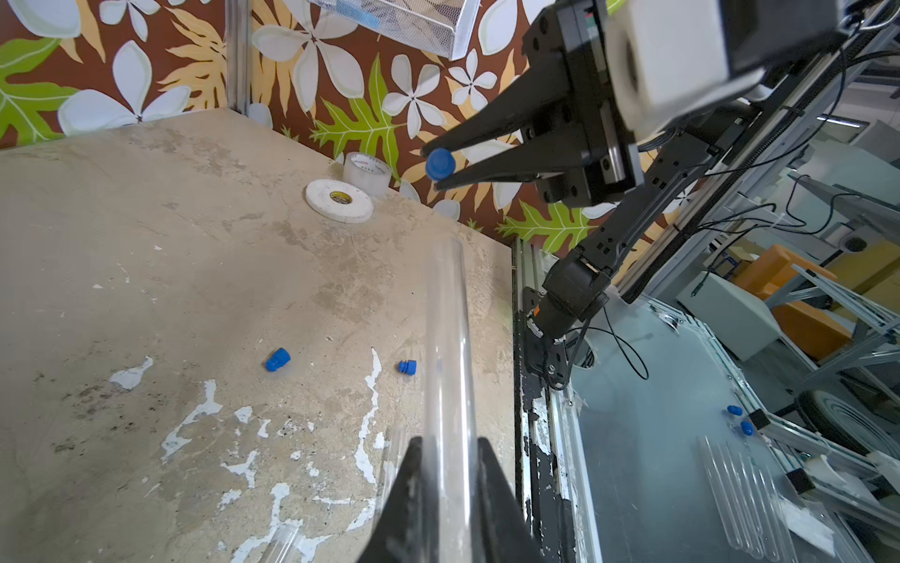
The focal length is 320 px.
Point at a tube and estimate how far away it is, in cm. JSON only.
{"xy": [451, 522], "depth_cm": 6.5}
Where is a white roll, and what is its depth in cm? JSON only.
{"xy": [339, 200], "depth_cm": 59.5}
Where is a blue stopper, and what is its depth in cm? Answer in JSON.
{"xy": [279, 358], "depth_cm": 32.3}
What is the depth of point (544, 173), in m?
0.168
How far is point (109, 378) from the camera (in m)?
0.266
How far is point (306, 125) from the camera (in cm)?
75.6
